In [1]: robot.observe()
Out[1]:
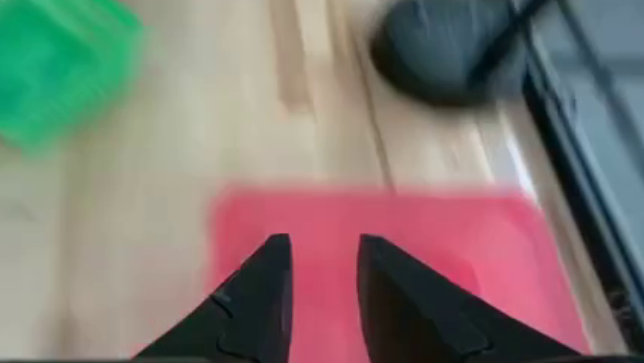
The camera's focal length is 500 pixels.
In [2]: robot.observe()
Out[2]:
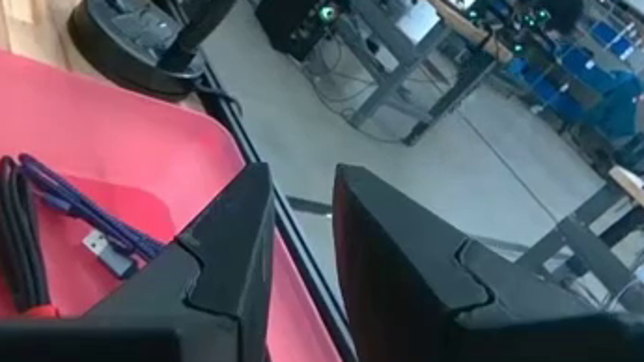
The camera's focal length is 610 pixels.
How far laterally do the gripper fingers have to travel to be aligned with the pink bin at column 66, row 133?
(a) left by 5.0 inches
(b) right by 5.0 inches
(a)
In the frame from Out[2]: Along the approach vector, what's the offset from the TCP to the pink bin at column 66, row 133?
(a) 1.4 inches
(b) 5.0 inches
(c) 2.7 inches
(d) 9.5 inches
(d)
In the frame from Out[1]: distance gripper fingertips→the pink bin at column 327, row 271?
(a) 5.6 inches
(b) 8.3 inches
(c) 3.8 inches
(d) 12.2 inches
(b)
